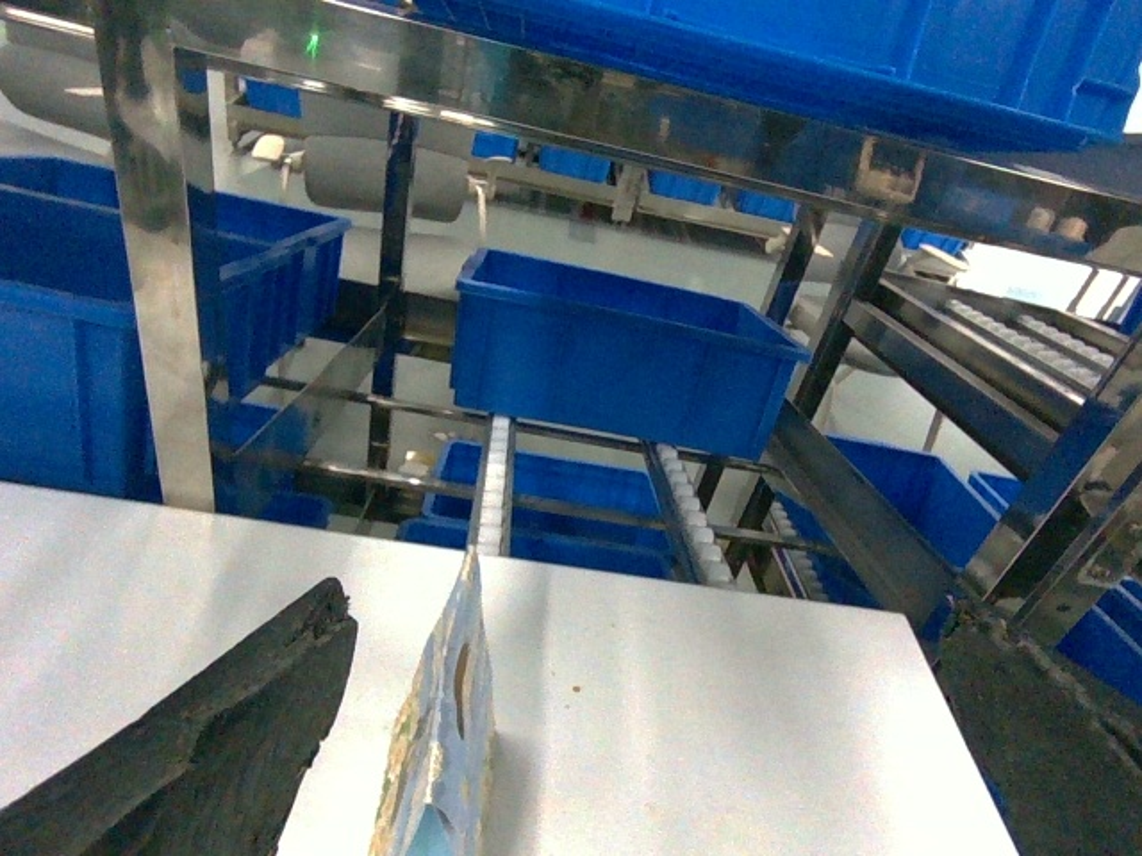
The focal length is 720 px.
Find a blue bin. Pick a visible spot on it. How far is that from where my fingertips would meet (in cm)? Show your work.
Where the fingertips would meet: pixel (648, 605), depth ≈ 10.1 cm
Blue bin: pixel (561, 343), depth ≈ 91.9 cm
Ahead = object depth - fingertip depth = 91.9 - 10.1 = 81.8 cm
Right of the fingertips ≈ -3.9 cm
Down from the fingertips ≈ -15.2 cm
Total distance = sqrt(ahead^2 + right^2 + down^2) = sqrt(81.8^2 + (-3.9)^2 + (-15.2)^2) = 83.3 cm
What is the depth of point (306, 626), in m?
0.087
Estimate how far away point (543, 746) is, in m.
0.430
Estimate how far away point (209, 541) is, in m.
0.506
